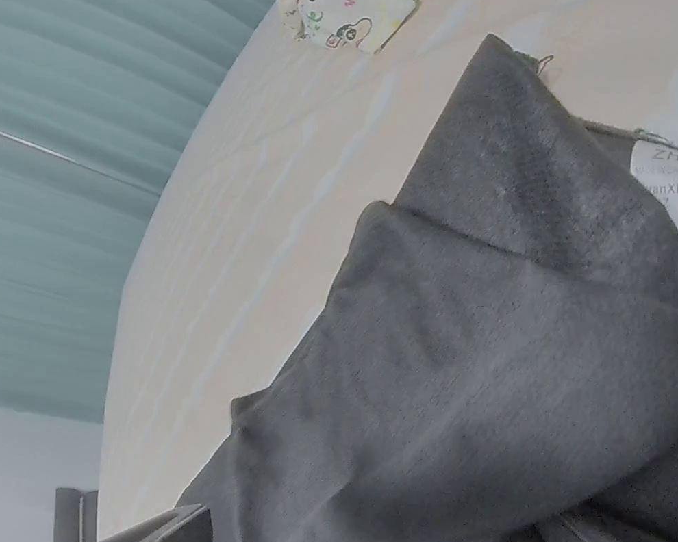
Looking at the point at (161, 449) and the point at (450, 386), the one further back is the point at (161, 449).
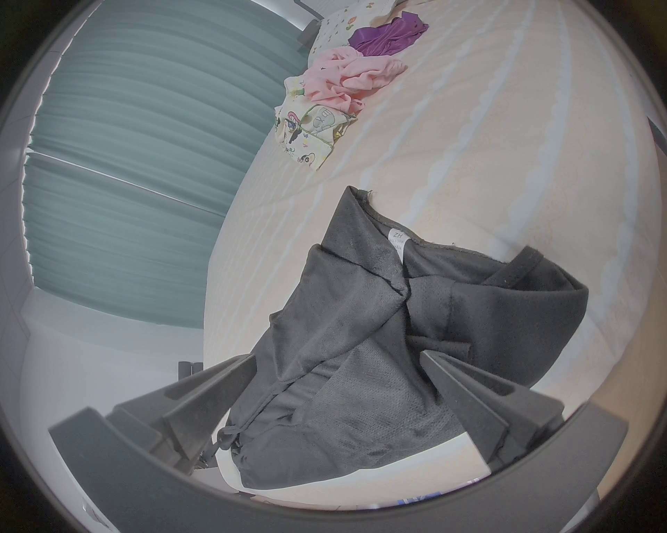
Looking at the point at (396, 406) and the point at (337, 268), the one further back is the point at (337, 268).
